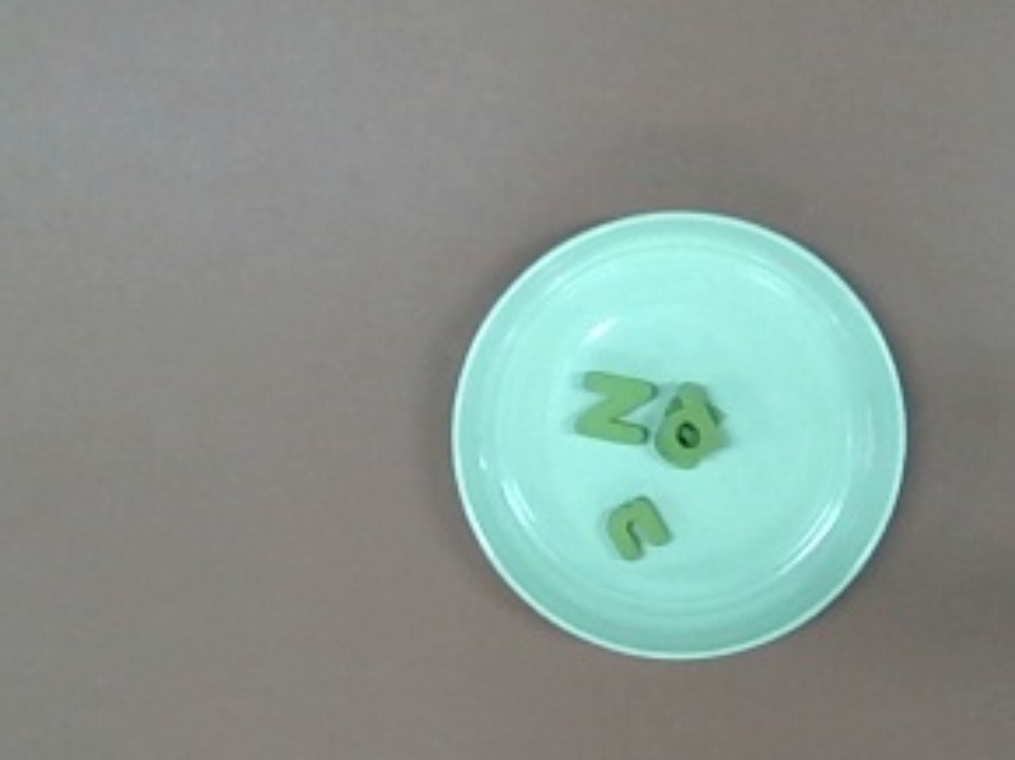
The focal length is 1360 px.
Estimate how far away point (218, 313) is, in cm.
62.6
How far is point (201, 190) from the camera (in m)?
0.619
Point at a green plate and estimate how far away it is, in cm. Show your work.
Position in the image: (806, 341)
Opposite edges: (453, 436), (908, 436)
Apparent size = 908 - 453 = 455 px
True size ≈ 20.1 cm
Depth = focal length * true size / apparent size = 1360 * 20.1 / 455 = 60.1 cm
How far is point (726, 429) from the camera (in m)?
0.620
